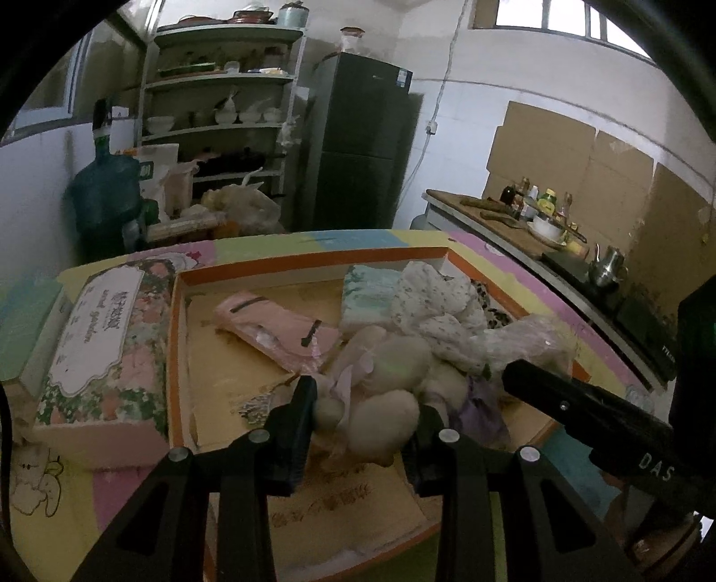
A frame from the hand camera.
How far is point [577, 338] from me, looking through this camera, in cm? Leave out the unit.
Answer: 28
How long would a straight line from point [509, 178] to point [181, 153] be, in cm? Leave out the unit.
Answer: 200
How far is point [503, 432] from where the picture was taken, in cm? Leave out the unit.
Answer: 14
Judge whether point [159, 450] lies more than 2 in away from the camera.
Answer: yep
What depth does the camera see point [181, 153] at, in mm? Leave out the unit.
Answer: 1308
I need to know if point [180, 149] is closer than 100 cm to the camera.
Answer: nope
